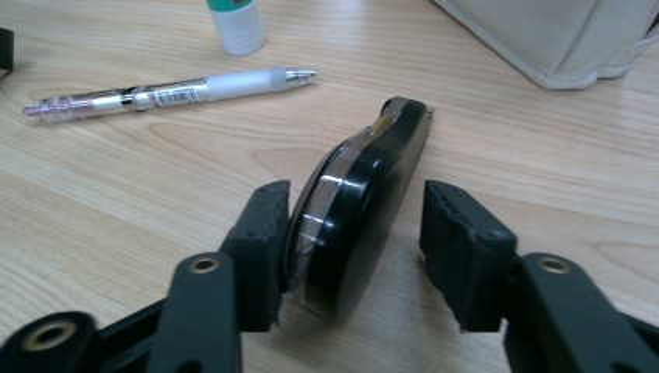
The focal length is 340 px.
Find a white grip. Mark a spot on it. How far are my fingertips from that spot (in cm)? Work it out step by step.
Where the fingertips would meet: at (355, 205), depth ≈ 11.2 cm
White grip: at (246, 83), depth ≈ 16.2 cm
Ahead = object depth − fingertip depth = 16.2 − 11.2 = 5.0 cm
Right of the fingertips ≈ -4.8 cm
Down from the fingertips ≈ -5.6 cm
Straight-line distance = √(ahead² + right² + down²) = √(5.0² + (-4.8)² + (-5.6)²) = 8.9 cm
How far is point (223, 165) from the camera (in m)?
0.144
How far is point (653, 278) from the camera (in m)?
0.101
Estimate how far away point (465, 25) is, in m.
0.181
